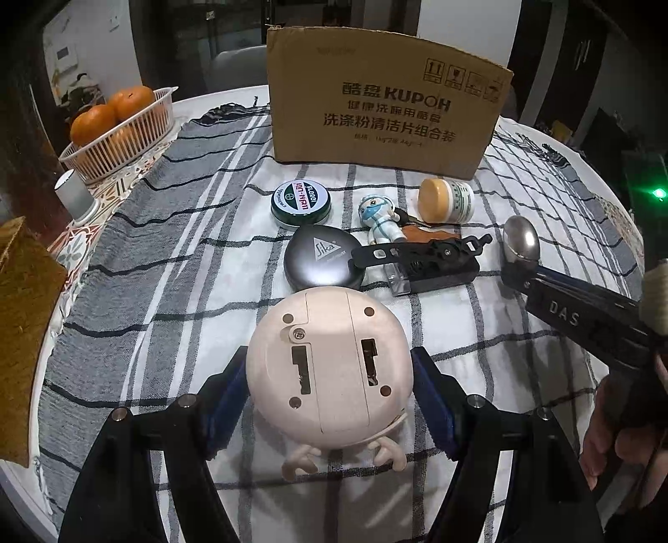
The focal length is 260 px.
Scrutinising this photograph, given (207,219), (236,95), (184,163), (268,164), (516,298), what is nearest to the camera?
(516,298)

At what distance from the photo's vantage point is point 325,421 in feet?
0.26

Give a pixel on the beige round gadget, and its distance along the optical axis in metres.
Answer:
[328, 364], 0.090 metres

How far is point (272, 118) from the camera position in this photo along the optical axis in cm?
20.4

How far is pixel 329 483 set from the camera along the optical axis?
0.356 feet

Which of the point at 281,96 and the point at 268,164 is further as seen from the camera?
the point at 268,164

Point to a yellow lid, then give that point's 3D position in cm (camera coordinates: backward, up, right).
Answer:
[443,199], at (-18.4, 6.7, 9.0)

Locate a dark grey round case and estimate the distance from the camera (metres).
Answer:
[320, 261], 0.154 metres

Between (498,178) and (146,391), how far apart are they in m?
0.43

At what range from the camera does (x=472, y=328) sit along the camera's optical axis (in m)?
0.16

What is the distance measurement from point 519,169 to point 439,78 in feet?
0.85

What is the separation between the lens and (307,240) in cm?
16.2

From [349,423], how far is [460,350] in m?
0.11

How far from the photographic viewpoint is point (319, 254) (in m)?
0.16

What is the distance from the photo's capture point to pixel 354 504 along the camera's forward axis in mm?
101

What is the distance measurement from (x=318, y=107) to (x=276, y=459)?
0.884 feet

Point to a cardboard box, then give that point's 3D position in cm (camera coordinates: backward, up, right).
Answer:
(384, 113), at (-19.6, 15.8, 4.9)

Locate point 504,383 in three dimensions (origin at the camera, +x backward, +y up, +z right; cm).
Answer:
(-13.8, -6.8, 12.0)

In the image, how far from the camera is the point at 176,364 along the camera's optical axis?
13.9cm

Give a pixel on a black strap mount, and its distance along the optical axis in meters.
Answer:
[426,261], 0.155 meters

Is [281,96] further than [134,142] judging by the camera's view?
No

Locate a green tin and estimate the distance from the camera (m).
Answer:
(301, 203), 0.192 m

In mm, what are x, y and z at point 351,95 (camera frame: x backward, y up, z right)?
(-181, 167, 18)
